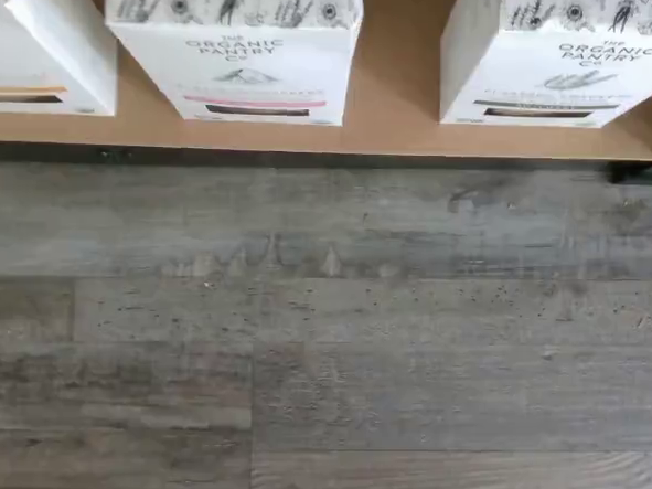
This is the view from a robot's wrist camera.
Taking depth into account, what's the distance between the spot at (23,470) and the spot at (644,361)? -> ~524 mm
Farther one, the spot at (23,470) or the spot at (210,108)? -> The spot at (23,470) sits farther back.
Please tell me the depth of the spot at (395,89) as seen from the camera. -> About 507 mm from the camera.
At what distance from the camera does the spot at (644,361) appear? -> Maybe 561 mm.
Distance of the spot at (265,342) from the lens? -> Around 556 mm.
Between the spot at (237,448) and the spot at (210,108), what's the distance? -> Estimated: 275 mm.
